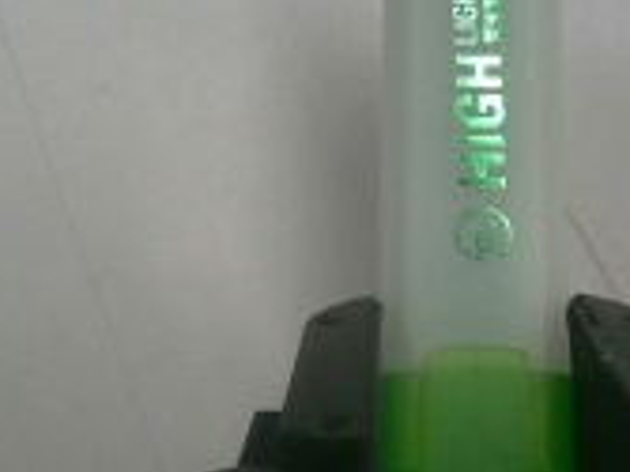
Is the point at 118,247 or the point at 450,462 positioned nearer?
the point at 450,462

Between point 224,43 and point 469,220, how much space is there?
4.43 inches

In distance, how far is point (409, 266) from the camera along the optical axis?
0.089 metres

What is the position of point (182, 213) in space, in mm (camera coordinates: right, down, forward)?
(-26, -4, 171)

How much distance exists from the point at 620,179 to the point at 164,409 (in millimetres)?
101

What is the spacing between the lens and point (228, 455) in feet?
0.488

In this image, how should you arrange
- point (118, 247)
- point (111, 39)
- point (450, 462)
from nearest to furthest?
point (450, 462)
point (118, 247)
point (111, 39)

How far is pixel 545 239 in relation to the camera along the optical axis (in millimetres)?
87

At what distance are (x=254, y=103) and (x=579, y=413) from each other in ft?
0.378

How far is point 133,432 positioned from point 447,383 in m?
0.087

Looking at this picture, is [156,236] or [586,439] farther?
[156,236]

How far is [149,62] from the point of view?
0.613ft

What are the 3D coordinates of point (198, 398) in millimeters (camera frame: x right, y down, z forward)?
(-22, 30, 154)

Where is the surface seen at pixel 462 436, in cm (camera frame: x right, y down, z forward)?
(1.5, 2.0, 7.9)

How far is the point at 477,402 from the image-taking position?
8.0 cm

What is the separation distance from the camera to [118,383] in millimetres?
157

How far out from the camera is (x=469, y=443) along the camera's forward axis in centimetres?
7.9

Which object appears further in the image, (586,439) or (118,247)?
(118,247)

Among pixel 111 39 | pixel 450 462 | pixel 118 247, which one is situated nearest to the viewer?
pixel 450 462

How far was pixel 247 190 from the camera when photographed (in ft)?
0.561

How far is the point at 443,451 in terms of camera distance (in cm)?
7.9
